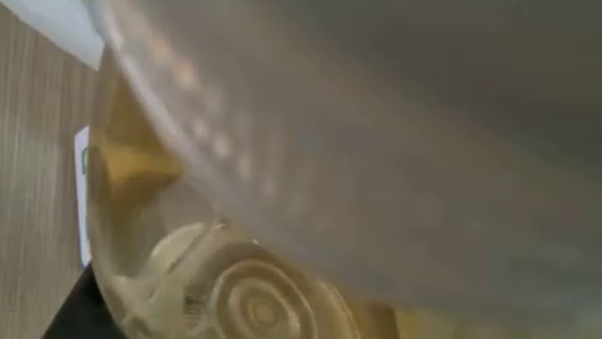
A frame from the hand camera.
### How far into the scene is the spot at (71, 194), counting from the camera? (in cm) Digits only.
32.3

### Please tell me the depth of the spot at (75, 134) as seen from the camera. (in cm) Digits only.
33.8

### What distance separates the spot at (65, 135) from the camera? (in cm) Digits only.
33.3

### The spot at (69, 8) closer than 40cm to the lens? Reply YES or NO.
YES.

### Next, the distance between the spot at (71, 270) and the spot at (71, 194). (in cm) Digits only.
5.2

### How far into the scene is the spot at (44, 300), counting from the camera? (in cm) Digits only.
29.3

